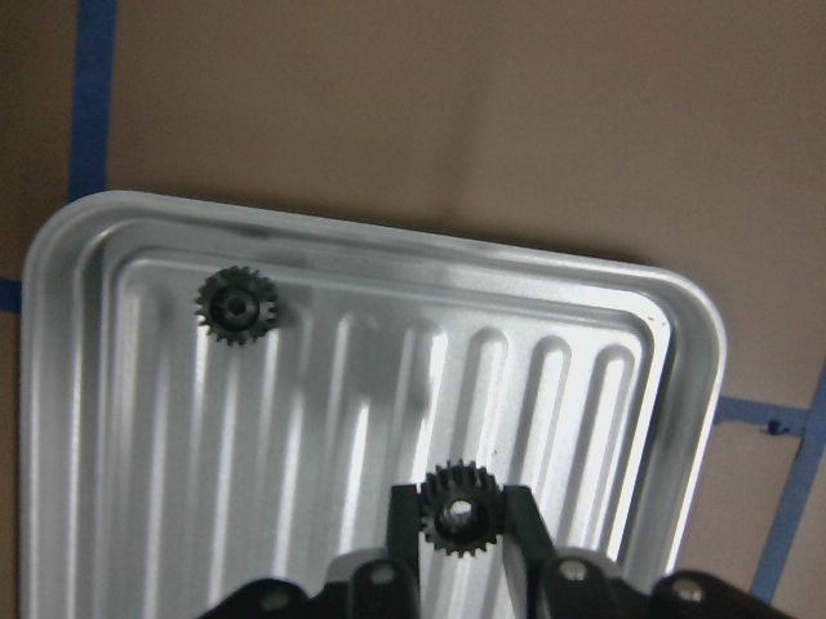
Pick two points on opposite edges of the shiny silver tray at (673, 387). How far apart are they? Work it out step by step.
Real size ≈ 20.3 cm
Edge pixels: (21, 405), (716, 405)
Size in the image = 716 − 21 = 695 px
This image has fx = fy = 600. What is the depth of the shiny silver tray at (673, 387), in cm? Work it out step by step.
Depth = focal length × real size / size in the image = 600 × 20.3 / 695 = 17.5 cm
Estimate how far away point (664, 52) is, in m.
0.171
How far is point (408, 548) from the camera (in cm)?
12.8
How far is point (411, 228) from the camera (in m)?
0.178
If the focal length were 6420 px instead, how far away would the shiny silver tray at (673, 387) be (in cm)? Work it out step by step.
Depth = focal length × real size / size in the image = 6420 × 20.3 / 695 = 187.5 cm
